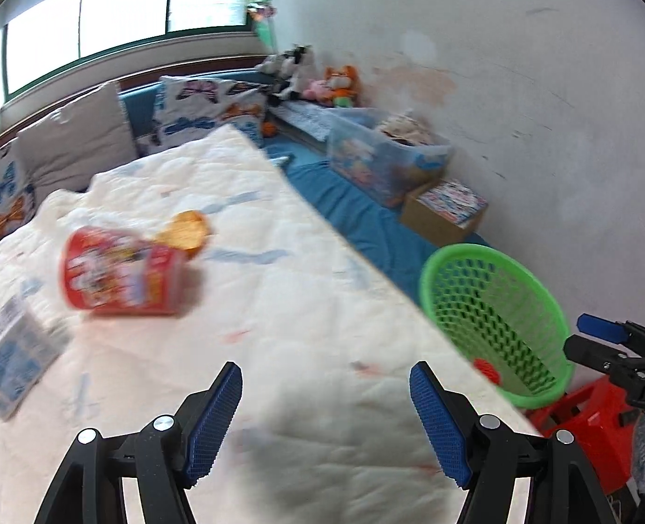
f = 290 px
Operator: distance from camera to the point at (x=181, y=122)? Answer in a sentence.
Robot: The camera sees the point at (x=181, y=122) at a depth of 45.6 inches.
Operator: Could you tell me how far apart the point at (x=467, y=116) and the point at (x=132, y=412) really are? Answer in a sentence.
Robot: In the real scene, the point at (x=467, y=116) and the point at (x=132, y=412) are separated by 44.9 inches, point to point.
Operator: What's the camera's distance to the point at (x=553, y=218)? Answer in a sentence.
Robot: The depth of the point at (x=553, y=218) is 27.2 inches.
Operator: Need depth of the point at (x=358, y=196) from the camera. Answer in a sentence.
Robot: The camera is separated from the point at (x=358, y=196) by 39.4 inches.
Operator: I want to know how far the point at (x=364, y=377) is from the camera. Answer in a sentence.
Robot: In this image, the depth of the point at (x=364, y=377) is roughly 8.2 inches.
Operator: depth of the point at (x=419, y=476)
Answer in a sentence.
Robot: The camera depth at the point at (x=419, y=476) is 5.9 inches.
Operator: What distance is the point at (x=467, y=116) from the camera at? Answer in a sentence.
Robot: Relative to the camera, the point at (x=467, y=116) sits at a depth of 32.8 inches.
